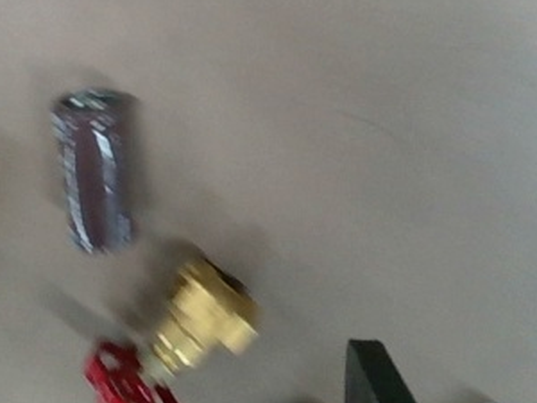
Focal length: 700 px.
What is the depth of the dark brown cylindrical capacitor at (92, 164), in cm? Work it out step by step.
True size ≈ 6.6 cm
Endpoints: (91, 90), (94, 251)
Size in the image = √((94 - 91)² + (251 - 90)²) = 161 px
Distance = focal length × true size / size in the image = 700 × 6.6 / 161 = 28.7 cm
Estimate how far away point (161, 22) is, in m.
0.28
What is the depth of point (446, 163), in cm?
28.8
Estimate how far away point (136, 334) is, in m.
0.33
